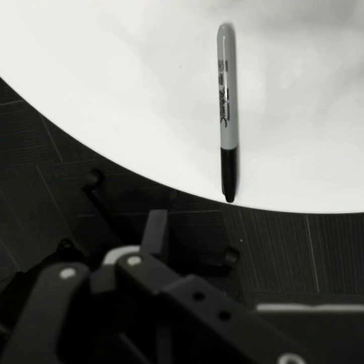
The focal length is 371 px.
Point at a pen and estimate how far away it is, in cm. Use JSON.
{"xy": [228, 110], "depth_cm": 26.3}
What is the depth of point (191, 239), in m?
1.380
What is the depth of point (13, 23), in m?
0.291
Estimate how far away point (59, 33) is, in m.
0.284
